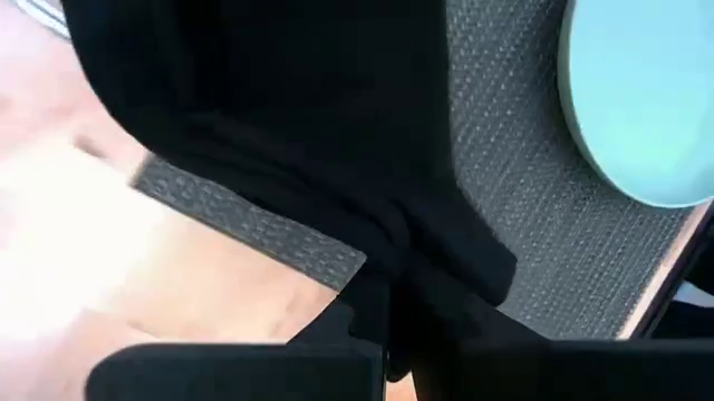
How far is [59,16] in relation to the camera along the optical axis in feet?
0.560

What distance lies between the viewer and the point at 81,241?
0.619ft

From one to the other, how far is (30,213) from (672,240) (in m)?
0.441

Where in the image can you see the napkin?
[336,146]

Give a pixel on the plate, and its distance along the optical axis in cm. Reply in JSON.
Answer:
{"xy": [658, 101], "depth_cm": 25.7}

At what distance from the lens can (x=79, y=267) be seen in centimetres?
19.0

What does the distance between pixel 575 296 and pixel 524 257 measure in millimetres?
61

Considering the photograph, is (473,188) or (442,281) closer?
(442,281)

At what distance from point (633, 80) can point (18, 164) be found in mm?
373

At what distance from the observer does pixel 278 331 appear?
22.3 cm

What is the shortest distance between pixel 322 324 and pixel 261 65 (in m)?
0.158

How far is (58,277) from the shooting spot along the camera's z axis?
0.618 feet

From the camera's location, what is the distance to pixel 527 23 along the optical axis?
232mm

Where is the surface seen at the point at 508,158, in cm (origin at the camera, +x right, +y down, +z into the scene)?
(10.0, -3.1, 24.4)

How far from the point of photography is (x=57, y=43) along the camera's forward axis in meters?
0.173

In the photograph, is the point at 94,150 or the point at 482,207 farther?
the point at 482,207

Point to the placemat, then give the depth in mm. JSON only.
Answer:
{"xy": [536, 212], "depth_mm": 257}

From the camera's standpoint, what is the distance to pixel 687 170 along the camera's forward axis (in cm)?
25.9

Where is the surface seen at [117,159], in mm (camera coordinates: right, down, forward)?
(-126, -23, 187)
